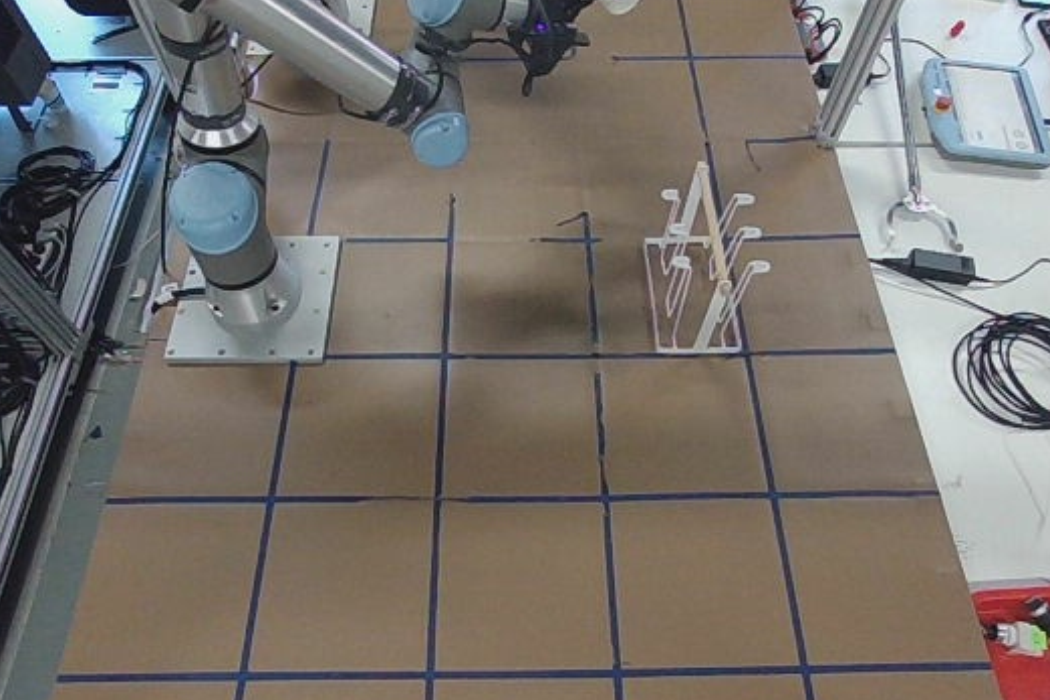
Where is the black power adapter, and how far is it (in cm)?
(950, 267), 134.2 cm
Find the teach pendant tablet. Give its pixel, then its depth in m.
(990, 113), 1.524 m
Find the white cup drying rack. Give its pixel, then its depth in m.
(714, 285), 1.025 m
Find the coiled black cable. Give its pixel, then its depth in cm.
(1020, 368), 123.8 cm
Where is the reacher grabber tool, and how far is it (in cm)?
(915, 204), 141.1 cm
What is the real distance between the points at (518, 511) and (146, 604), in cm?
51.5
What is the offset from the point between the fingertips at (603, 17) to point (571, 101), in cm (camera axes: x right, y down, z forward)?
-2.3, -0.6, 34.5
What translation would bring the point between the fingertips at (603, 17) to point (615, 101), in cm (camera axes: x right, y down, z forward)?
6.5, -0.5, 34.3
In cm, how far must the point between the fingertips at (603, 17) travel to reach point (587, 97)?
35.4
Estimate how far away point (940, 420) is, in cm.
120.4
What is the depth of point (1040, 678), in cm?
99.8
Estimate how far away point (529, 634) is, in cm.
97.2
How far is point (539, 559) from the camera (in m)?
1.02
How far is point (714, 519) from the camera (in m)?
1.04
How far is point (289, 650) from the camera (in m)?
0.96
